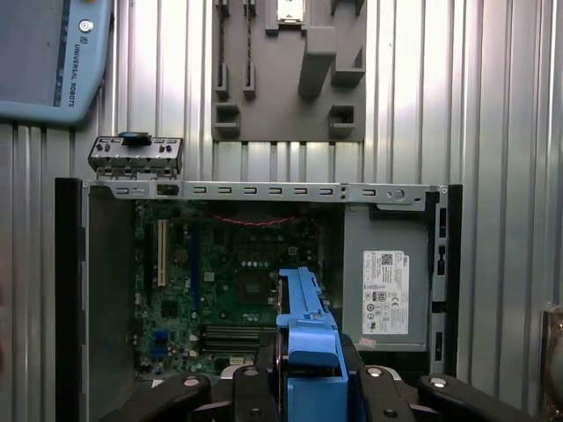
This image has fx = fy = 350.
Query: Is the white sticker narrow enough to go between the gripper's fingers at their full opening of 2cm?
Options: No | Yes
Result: No
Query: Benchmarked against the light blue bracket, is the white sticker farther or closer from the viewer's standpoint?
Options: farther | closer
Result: farther
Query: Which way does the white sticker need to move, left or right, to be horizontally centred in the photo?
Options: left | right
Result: left
